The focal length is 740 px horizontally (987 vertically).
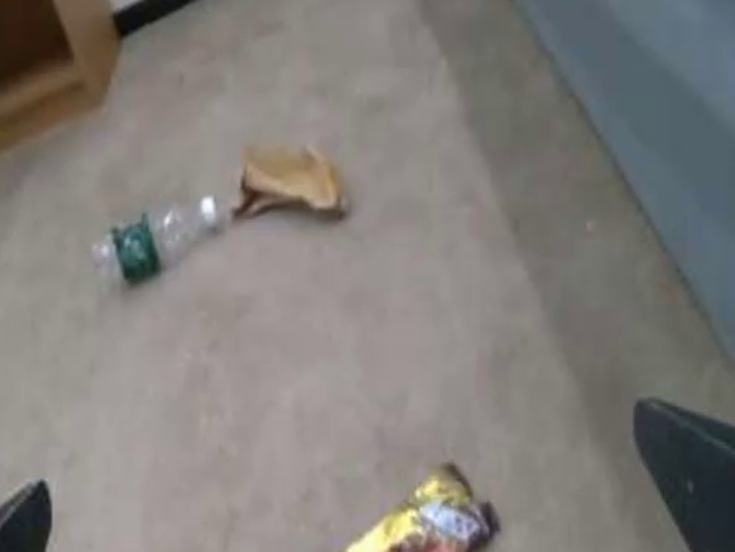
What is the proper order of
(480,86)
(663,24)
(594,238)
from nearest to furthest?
(663,24)
(594,238)
(480,86)

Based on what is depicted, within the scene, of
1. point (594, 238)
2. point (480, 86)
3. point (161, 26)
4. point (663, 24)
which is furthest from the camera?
point (161, 26)

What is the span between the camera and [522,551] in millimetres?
572

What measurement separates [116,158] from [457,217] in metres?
0.70

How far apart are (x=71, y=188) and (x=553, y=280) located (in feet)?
2.92

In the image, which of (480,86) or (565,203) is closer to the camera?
(565,203)

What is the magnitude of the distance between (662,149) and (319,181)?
16.78 inches

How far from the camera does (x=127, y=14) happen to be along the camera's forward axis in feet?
5.77

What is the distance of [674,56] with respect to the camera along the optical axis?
0.54 metres

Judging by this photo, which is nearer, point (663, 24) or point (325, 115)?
point (663, 24)

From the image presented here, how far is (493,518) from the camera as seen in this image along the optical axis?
593mm

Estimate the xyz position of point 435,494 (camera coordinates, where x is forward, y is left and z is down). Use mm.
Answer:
(616, -55, 136)

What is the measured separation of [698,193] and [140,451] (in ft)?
1.83

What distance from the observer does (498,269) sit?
80.1cm

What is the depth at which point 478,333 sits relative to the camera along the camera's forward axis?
29.39 inches

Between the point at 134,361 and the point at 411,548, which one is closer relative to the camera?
the point at 411,548

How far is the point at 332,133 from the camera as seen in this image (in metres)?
1.12

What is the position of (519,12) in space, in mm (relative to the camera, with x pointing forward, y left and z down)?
(1191, -230, -303)

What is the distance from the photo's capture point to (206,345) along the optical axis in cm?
86.0

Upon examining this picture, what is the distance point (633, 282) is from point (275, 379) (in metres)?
0.36

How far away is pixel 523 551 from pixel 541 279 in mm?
258

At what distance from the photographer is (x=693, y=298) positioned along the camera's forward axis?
27.45 inches

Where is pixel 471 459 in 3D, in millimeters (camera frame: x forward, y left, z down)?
(644, -88, 119)
